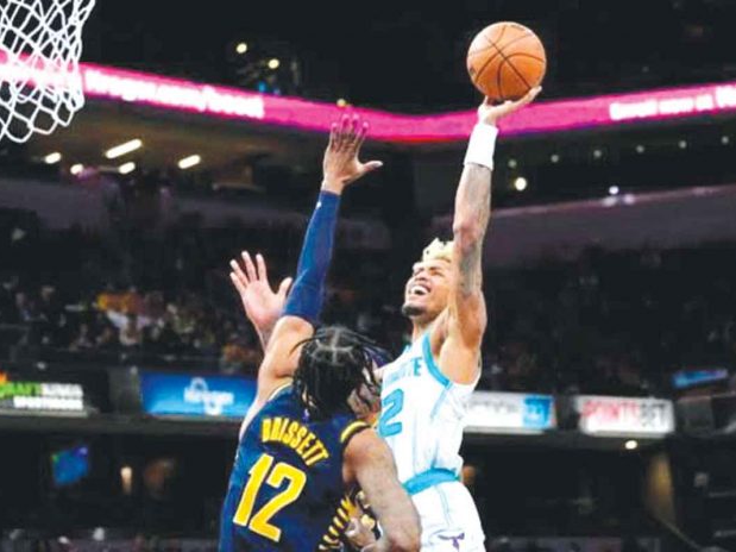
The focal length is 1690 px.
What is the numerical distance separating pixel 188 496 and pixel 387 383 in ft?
54.6

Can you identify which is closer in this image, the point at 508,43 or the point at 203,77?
the point at 508,43

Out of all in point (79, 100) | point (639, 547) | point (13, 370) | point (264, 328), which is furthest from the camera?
point (639, 547)

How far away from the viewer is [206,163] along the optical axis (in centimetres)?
2713

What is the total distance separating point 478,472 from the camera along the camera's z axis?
2638cm

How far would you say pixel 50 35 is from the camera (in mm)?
12038

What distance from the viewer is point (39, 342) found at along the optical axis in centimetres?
1935

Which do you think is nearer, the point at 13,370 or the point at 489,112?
the point at 489,112

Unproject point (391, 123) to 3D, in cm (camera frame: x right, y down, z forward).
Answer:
(38, -243, 2690)

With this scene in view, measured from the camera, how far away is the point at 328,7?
27385mm

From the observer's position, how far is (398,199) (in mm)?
28257

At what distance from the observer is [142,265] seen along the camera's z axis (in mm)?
22905

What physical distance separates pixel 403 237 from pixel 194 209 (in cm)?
412

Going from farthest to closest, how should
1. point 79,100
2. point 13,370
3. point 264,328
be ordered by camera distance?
point 13,370, point 79,100, point 264,328

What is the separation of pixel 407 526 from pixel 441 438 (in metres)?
1.39

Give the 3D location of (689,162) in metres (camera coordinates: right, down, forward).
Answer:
(5.36, -1.90, 28.28)

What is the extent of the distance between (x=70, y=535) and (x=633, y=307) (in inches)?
440

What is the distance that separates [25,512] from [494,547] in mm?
6013

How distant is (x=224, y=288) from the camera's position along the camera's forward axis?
2332 cm

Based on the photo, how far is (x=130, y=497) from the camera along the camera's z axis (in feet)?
71.7

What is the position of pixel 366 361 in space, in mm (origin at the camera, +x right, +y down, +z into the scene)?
(-3, 246, 4899)

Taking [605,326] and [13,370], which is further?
[605,326]

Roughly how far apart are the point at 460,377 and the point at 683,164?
2288cm
